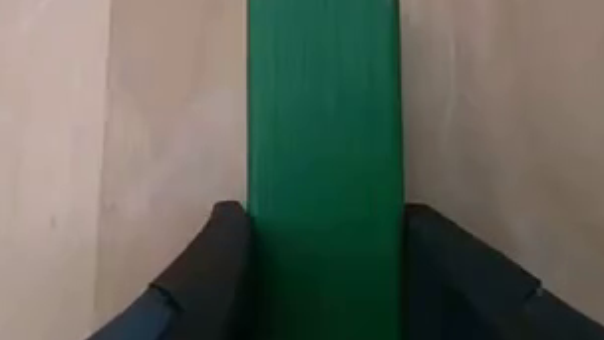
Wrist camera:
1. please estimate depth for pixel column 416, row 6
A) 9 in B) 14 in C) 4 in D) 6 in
C
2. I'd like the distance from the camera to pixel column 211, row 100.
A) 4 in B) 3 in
A
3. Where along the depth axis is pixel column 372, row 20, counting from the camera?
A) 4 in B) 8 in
A
